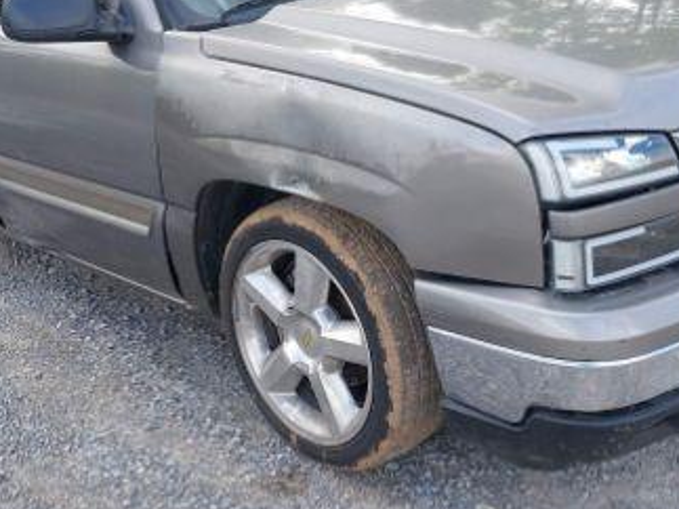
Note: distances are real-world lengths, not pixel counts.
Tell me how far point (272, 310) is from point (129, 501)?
0.68 meters

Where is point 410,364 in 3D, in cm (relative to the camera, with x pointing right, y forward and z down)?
(18, 286, 28)

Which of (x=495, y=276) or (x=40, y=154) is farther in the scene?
(x=40, y=154)

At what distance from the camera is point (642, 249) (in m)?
2.56

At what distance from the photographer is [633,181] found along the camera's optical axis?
251 centimetres

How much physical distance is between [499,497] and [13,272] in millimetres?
2577

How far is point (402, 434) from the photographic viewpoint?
9.68 ft

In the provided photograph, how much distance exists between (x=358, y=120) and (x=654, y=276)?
0.79 meters

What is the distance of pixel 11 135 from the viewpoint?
3967 mm

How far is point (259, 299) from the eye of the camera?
10.6 ft

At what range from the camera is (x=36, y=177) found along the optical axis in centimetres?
394

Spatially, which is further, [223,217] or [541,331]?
[223,217]

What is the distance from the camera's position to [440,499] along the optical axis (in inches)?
125

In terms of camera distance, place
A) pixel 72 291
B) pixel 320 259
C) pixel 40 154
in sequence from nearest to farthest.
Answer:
pixel 320 259 < pixel 40 154 < pixel 72 291

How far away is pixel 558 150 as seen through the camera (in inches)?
97.7

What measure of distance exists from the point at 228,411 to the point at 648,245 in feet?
5.30

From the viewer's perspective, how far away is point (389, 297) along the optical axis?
112 inches

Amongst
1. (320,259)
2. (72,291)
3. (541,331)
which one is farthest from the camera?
(72,291)

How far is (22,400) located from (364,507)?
4.35 feet

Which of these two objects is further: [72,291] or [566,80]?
[72,291]

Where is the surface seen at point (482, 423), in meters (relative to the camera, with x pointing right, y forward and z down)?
(0.34, 2.72, 0.40)

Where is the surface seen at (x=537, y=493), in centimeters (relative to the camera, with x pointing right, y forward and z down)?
(55, 317, 66)

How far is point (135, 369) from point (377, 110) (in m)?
1.65
